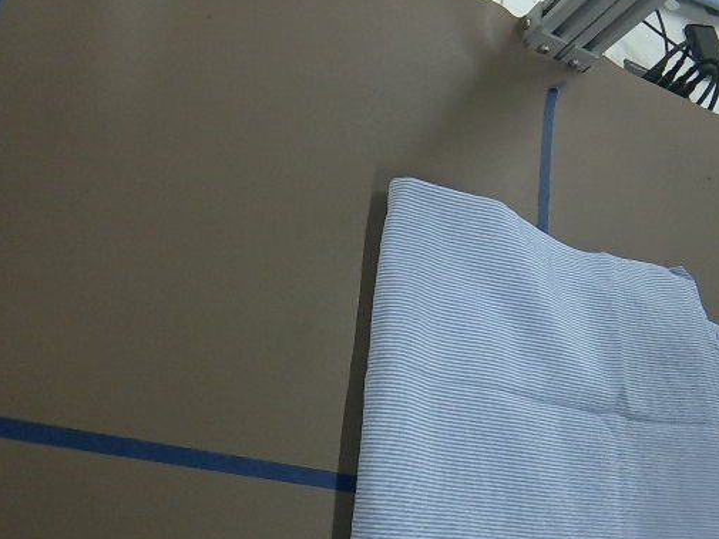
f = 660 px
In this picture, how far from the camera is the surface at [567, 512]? 43.9 cm
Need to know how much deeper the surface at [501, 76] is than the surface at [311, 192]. 9.9 cm
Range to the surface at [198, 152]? 42.1 cm
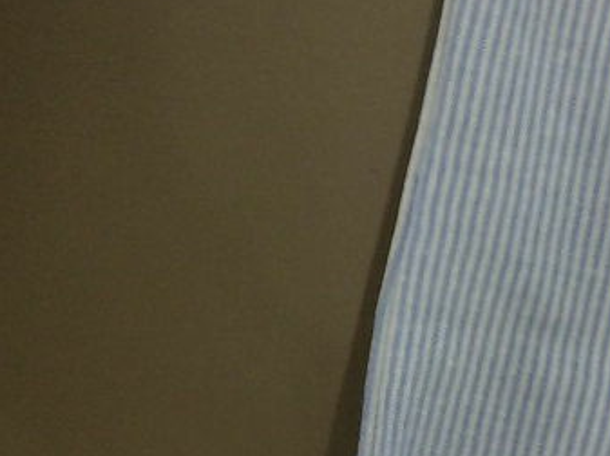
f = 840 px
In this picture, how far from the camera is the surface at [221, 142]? 15.9 cm
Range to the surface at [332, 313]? 15.8 cm
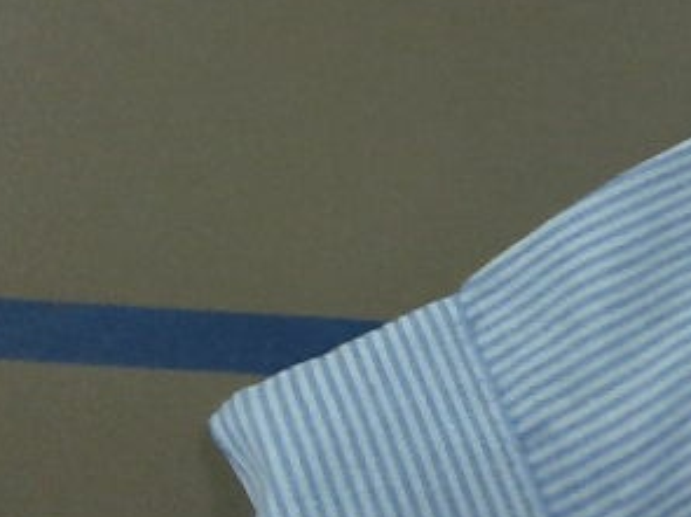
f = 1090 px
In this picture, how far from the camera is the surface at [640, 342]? 16.8 cm
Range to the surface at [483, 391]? 16.9 cm
